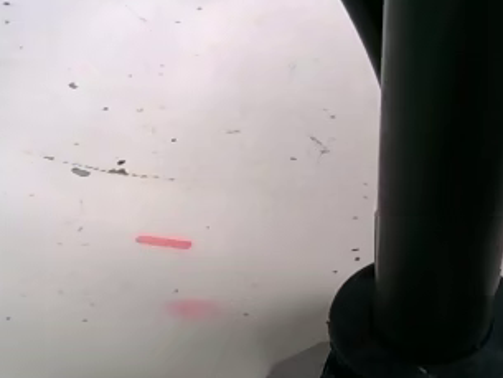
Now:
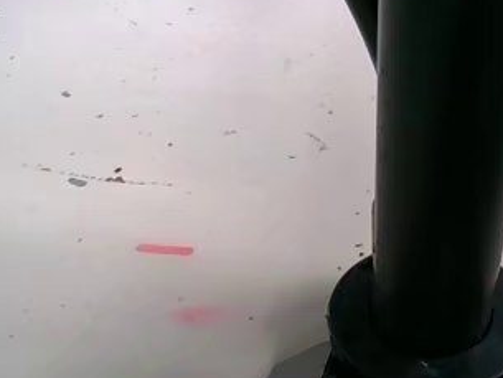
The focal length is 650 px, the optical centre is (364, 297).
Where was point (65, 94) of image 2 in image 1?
[71, 86]
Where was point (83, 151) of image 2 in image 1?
[87, 142]
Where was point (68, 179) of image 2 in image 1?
[71, 168]
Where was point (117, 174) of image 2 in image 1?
[121, 166]
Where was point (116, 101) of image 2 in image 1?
[122, 95]
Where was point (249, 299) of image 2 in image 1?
[244, 295]
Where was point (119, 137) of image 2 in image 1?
[123, 131]
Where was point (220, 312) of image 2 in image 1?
[214, 306]
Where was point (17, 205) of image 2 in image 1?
[19, 192]
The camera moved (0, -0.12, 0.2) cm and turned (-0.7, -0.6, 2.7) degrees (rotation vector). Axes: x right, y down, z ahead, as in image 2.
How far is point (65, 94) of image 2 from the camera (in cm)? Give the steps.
Same point in image 1: (71, 86)
Lens distortion: small
Corrected for the turn = (71, 86) rotated by (0.7, 0.6, -2.7) degrees = (68, 92)
Shift in x = 68 - 65 = 3 px, too small to triangulate
Depth by eye ≈ 15.8 cm
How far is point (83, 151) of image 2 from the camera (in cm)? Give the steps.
Same point in image 1: (87, 142)
Lens distortion: small
Corrected for the turn = (87, 142) rotated by (0.7, 0.6, -2.7) degrees = (87, 147)
Shift in x = 87 - 83 = 4 px, too small to triangulate
Depth by eye ≈ 14.3 cm
